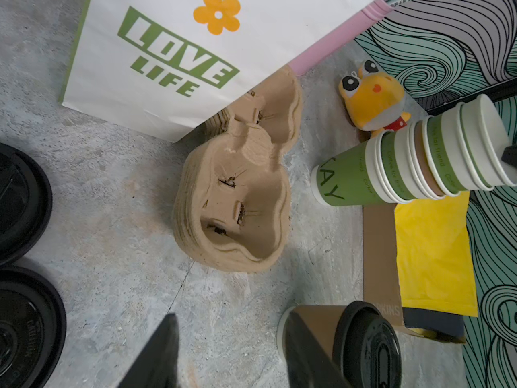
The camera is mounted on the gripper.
Prompt: Suppose I mirror this picture across its vertical axis. Would the round black lid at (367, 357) then appear on the right or left?
Response: left

Prompt: If the left and right halves of the photo were swapped, would the round black lid end up in the right half?
Response: no

